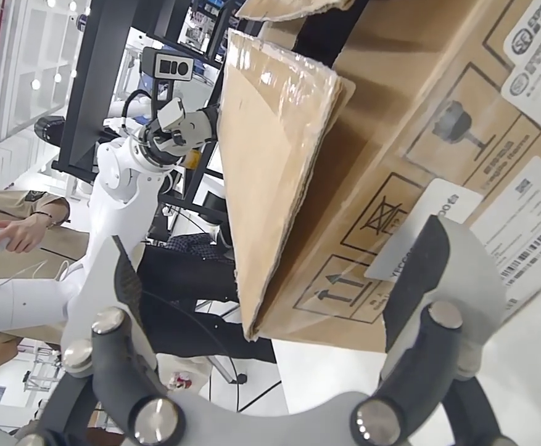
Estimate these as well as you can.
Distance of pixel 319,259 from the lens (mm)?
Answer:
About 118 millimeters
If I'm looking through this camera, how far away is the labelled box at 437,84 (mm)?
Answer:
About 85 millimeters
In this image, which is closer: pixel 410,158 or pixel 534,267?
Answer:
Pixel 410,158
